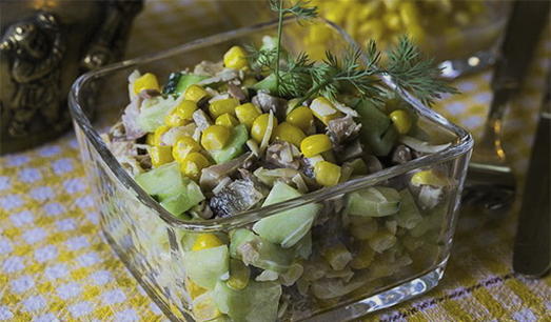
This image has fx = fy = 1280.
1. What distance is the green cucumber piece @ (171, 188) from the camera at? In inches, please.
It's roughly 16.4 in from the lens.
2. Need depth of the dill sprig @ (371, 67) from the camera. In inches, please.
It's roughly 17.5 in from the lens.
3. I'm wondering how far the diced cucumber cube @ (287, 219) is from the green cucumber piece @ (171, 188). In inches, please.
approx 1.6 in
4. What would the yellow corn kernel @ (429, 178) measure tip to tip? In inches, please.
Best guess, 0.5 in.
5. What's the spatial distance between the yellow corn kernel @ (429, 178) and the dill sprig @ (371, 67)? In inches, please.
It comes to 1.8 in.
